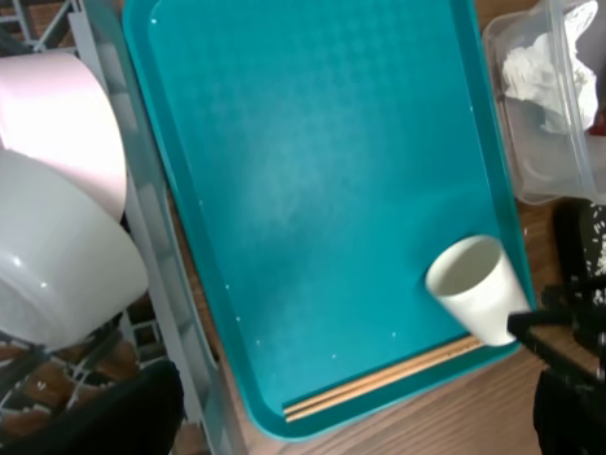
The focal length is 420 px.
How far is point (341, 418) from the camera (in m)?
0.390
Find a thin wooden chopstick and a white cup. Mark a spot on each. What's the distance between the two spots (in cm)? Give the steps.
Thin wooden chopstick: pixel (382, 377), depth ≈ 40.8 cm
White cup: pixel (471, 283), depth ≈ 38.1 cm
Offset in the image plane ≈ 12.4 cm
Depth offset = 40.8 - 38.1 = 2.7 cm
Straight-line distance = sqrt(offset in the image plane^2 + depth offset^2) = sqrt(12.4^2 + 2.7^2) = 12.7 cm
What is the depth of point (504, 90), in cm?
41.8
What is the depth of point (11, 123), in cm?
20.5
